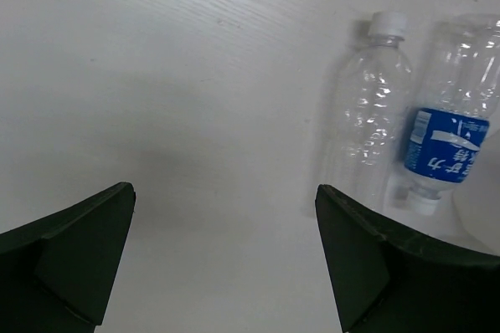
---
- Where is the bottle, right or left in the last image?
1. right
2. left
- 1
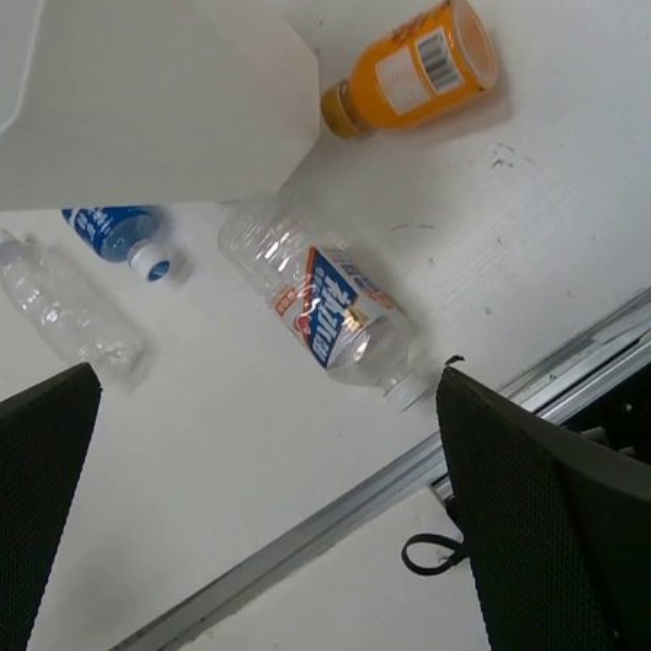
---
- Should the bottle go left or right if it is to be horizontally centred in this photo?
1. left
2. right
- 1
